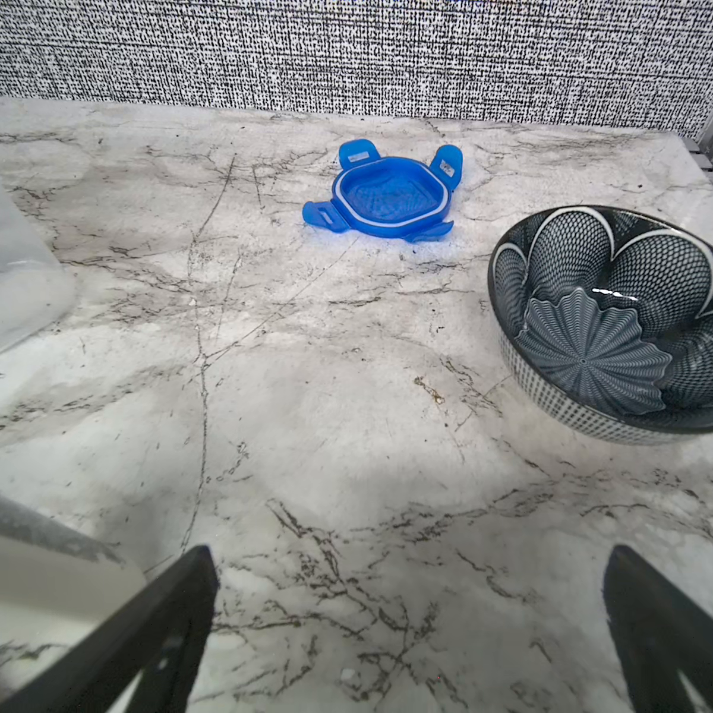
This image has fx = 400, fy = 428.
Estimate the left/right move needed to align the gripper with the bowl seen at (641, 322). Right by 11.4 centimetres
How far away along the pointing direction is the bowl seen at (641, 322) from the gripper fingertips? Around 12.3 centimetres
